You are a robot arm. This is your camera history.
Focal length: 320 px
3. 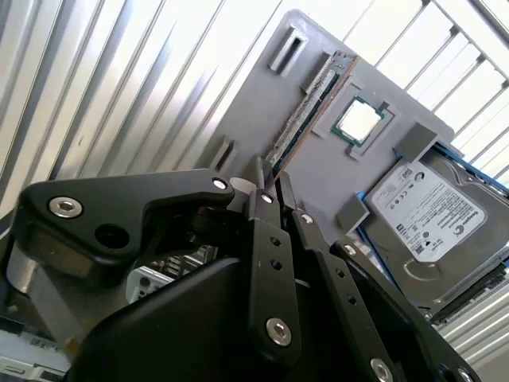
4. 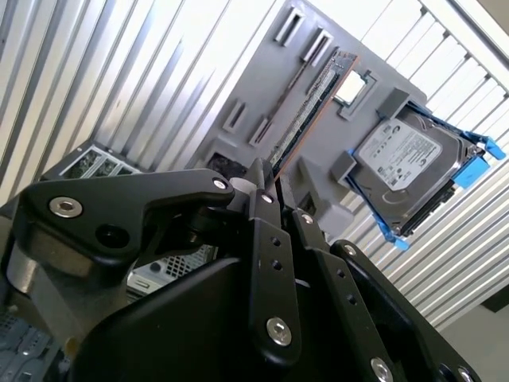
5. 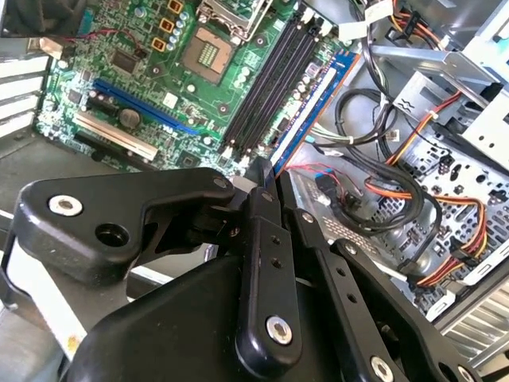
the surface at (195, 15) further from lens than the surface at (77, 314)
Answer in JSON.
{"result": true}
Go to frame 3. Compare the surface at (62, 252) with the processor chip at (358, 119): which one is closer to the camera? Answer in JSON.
{"result": "surface at (62, 252)"}
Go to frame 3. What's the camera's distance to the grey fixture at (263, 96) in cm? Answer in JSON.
{"result_cm": 28.6}
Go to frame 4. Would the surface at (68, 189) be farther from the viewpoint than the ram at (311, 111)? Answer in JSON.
{"result": false}
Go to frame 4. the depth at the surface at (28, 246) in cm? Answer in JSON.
{"result_cm": 6.4}
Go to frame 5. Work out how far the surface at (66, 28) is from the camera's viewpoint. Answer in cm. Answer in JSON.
{"result_cm": 23.0}
